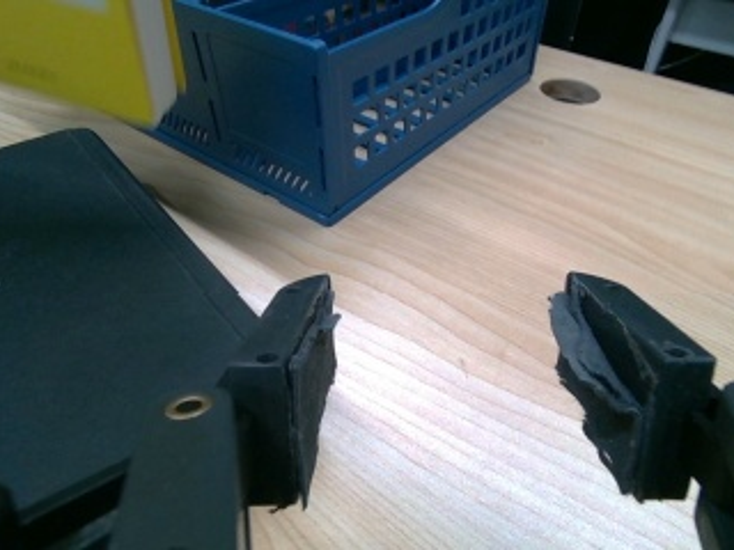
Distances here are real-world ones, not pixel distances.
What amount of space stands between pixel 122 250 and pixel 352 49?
0.130 metres

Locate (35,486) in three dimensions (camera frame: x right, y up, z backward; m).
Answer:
(-0.086, -0.055, -0.135)

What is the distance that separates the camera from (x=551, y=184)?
303mm

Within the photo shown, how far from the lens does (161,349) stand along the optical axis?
16.6 cm

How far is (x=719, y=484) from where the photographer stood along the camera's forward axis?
0.063m

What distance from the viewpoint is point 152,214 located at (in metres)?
0.217

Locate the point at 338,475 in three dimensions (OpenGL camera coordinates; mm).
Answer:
(-10, -71, -176)

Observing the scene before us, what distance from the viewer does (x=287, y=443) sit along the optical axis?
7.4 centimetres

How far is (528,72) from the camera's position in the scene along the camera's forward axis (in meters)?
0.407

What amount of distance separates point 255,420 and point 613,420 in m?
0.056

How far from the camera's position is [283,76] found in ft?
0.767

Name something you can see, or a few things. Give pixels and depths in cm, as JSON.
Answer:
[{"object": "blue rack", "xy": [381, 79], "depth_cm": 26.5}, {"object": "black book", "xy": [35, 344], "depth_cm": 16.9}]

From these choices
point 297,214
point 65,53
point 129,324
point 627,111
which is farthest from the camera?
point 627,111

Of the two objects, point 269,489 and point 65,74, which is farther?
point 65,74

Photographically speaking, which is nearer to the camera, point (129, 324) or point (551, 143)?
point (129, 324)

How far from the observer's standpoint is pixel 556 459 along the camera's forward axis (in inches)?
6.99

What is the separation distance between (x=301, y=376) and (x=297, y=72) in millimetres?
185

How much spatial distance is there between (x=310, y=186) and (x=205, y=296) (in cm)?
10.4
